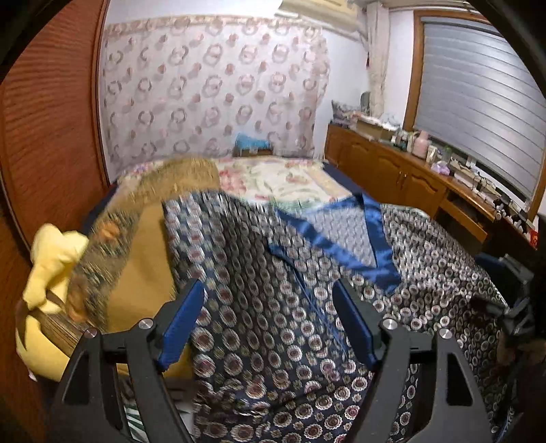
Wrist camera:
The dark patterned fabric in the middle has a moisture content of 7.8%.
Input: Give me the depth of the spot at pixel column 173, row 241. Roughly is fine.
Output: 0.18m
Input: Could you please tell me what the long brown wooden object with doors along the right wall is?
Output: It is a low wooden cabinet with items on top.
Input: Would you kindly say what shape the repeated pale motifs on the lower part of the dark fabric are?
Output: Round or oval
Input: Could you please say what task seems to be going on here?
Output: Arranging or folding clothing
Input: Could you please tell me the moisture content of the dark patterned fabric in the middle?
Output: 7.8%
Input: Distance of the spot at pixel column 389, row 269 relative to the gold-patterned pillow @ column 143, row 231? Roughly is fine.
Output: 0.33m
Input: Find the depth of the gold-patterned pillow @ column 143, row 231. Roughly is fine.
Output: 0.20m
